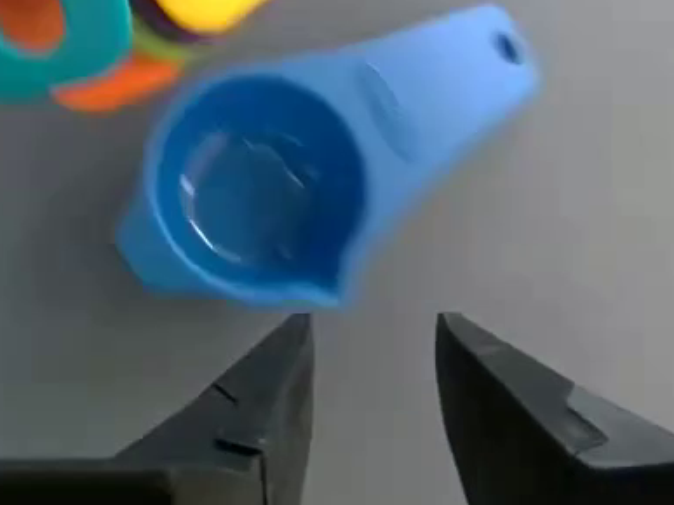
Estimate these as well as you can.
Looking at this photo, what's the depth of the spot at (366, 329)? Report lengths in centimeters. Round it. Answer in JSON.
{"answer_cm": 17}

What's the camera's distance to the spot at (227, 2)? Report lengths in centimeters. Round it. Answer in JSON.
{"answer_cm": 11}

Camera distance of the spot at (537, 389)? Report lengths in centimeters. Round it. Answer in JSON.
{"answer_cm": 7}

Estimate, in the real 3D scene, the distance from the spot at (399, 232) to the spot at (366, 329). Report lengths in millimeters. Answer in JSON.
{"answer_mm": 33}

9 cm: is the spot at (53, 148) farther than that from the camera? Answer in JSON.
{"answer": true}

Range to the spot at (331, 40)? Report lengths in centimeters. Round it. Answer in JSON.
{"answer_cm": 18}

